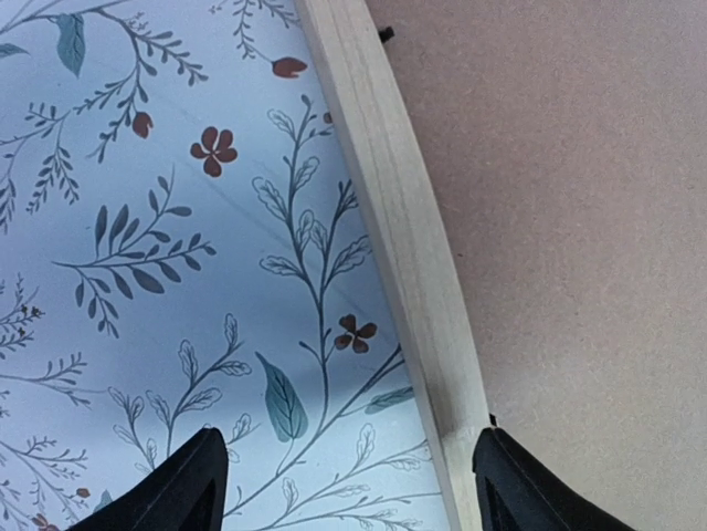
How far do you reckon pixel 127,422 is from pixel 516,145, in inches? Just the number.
7
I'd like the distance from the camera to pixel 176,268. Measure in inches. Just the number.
5
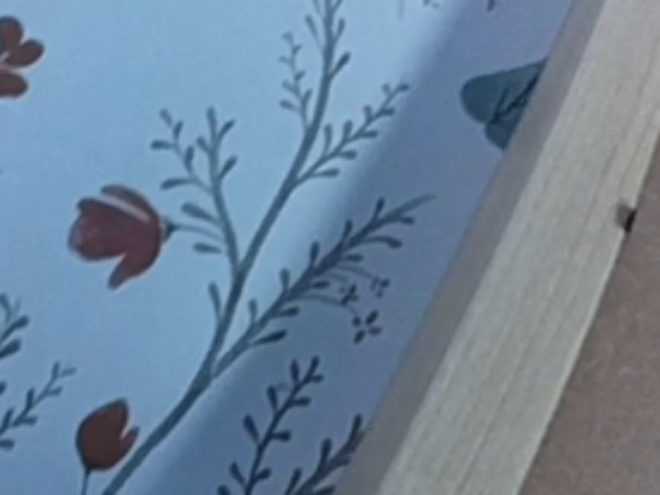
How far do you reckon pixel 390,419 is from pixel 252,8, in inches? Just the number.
3
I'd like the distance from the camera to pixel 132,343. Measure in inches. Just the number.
5
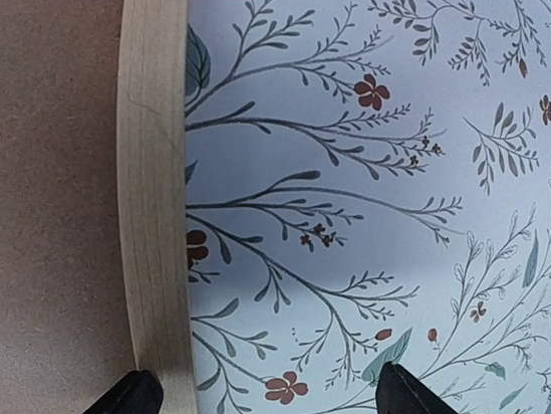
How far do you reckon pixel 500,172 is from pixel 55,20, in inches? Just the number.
8
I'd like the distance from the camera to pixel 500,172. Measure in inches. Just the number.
6
